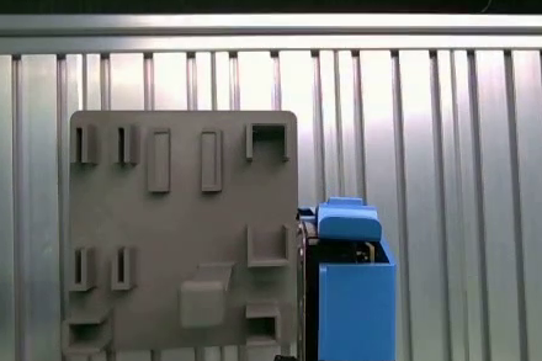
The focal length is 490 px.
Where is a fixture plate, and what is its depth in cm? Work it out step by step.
Pixel: (181, 229)
Endpoints: (180, 111), (180, 348)
Size in the image = 348 - 111 = 237 px
True size ~ 21.6 cm
Depth = focal length * true size / size in the image = 490 * 21.6 / 237 = 44.7 cm
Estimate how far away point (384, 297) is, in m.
0.119
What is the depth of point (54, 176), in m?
0.443
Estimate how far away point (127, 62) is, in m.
0.454
